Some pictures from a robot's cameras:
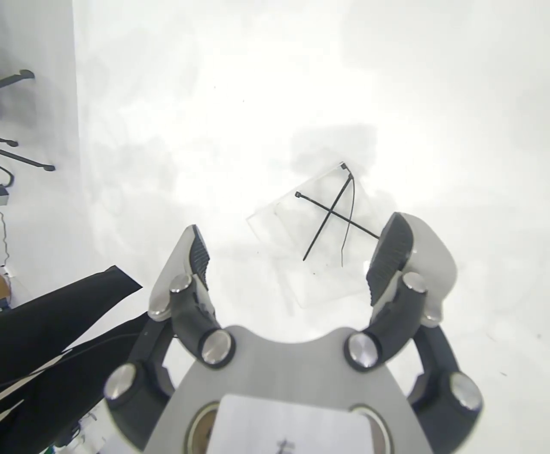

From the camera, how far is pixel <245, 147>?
185 mm.
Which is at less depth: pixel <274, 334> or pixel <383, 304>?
Pixel <383, 304>.
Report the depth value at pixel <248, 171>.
191 mm.
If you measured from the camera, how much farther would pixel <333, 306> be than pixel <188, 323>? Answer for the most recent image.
131 mm.
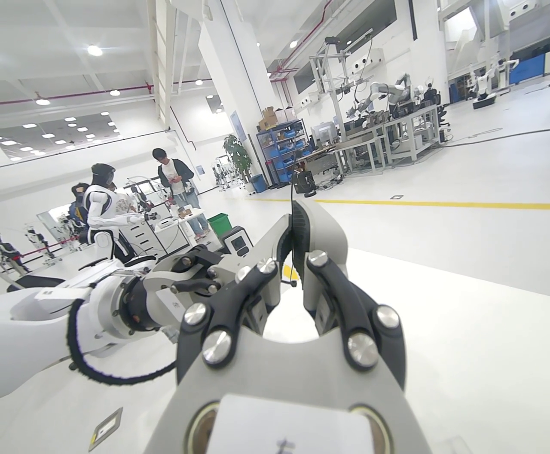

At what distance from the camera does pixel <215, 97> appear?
6120 mm.
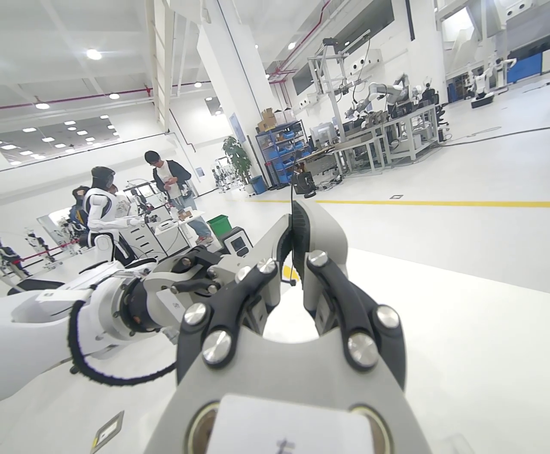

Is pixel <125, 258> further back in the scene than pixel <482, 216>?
Yep.
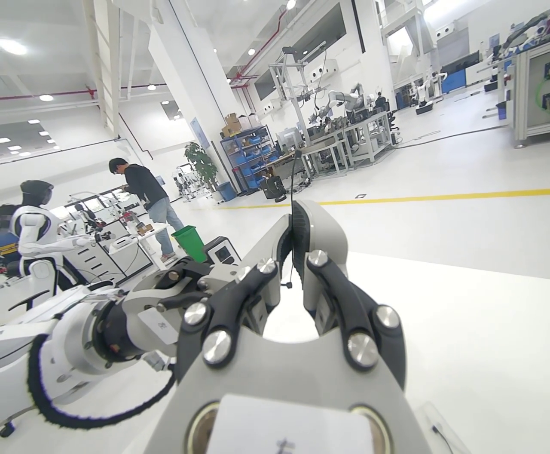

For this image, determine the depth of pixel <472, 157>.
2324 mm.
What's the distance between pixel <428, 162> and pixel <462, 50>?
4648 mm.
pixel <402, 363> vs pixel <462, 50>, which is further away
Pixel <462, 50>.
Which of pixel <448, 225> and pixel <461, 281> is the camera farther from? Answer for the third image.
Pixel <448, 225>.
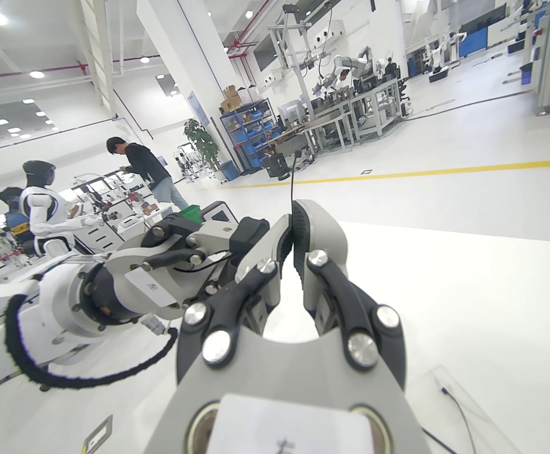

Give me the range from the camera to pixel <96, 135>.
5138 mm.
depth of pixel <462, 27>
4649 mm.
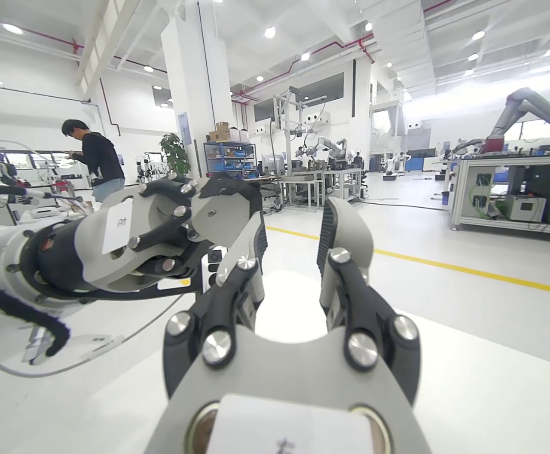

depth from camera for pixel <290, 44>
4967 mm.
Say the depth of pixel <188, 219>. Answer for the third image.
2325 mm.
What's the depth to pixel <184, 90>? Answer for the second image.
5842 mm.
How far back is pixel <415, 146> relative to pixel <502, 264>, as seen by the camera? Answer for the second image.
2256 mm.
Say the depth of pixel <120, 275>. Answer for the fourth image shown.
2692 mm.
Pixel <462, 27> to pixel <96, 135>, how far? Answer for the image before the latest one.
9729 mm.
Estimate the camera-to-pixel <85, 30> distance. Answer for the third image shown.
3523 mm.
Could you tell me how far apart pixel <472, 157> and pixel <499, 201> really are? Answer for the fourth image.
1178 mm.
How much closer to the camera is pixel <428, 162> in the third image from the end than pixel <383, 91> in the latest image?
3521 mm.
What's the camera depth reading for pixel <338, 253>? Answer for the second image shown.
101 mm.
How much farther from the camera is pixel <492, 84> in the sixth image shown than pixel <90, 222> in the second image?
3164 mm.
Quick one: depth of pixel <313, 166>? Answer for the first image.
168 mm.
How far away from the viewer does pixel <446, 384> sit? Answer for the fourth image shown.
232 mm.
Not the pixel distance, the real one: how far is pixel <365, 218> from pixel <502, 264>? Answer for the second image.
1153 mm.
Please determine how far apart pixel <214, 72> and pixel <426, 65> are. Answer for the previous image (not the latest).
5535 mm.
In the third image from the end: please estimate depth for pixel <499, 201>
1487 mm.
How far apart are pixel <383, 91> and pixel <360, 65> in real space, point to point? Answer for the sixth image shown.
1176 mm.
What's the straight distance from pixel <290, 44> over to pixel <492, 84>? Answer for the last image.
5459 mm.
